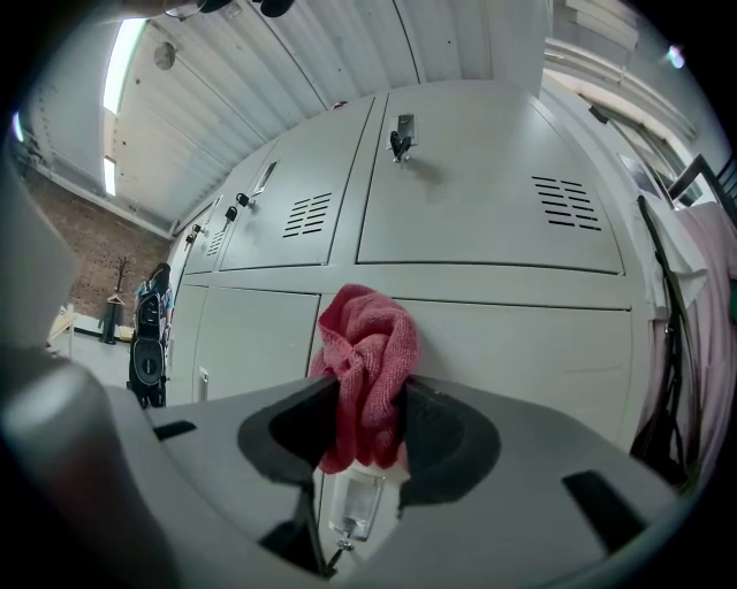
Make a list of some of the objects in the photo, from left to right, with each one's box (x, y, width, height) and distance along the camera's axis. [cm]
1. white metal locker: [195, 288, 124, 112]; 18.5 cm
2. white metal locker: [220, 98, 153, 172]; 23.2 cm
3. pink cloth: [310, 284, 109, 190]; 7.9 cm

